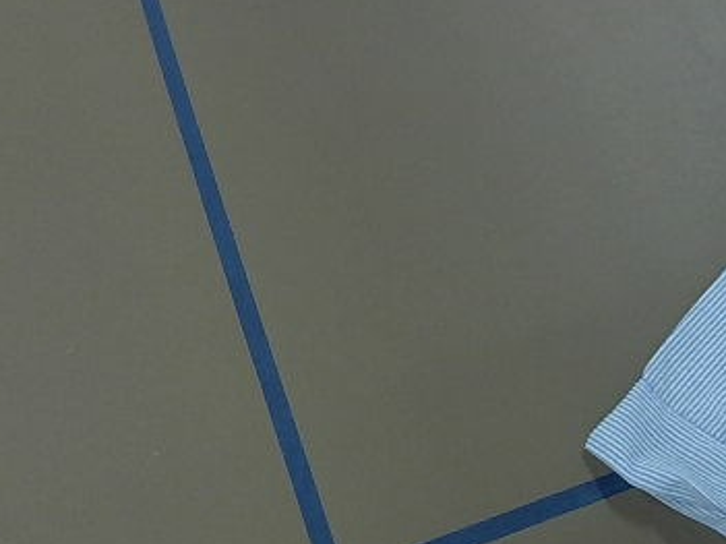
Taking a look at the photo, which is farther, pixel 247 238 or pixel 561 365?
pixel 247 238

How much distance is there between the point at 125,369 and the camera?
47.2 centimetres

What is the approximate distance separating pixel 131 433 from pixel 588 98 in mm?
293

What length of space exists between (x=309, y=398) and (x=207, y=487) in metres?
0.06

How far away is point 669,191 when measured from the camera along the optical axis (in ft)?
1.61

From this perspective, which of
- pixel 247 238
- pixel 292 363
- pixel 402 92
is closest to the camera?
pixel 292 363

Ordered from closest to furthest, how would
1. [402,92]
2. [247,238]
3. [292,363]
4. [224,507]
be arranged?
[224,507] → [292,363] → [247,238] → [402,92]

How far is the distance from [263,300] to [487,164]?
137 mm

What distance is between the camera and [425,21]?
0.55m

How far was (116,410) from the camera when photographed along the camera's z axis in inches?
18.26

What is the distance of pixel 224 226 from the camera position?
0.50 metres

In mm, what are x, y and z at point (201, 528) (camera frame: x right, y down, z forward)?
(-73, 116, 436)

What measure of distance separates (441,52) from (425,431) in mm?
217

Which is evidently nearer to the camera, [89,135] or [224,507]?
[224,507]

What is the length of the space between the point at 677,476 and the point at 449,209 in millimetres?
176

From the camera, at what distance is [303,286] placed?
1.589 feet

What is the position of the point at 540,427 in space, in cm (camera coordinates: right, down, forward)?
(8.3, 7.3, 44.4)

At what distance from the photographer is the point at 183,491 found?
0.44 m

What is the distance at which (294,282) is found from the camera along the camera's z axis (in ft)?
1.59

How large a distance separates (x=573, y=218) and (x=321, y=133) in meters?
0.14

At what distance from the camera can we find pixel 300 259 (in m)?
0.49

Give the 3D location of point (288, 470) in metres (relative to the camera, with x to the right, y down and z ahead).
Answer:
(-0.034, 0.092, 0.445)
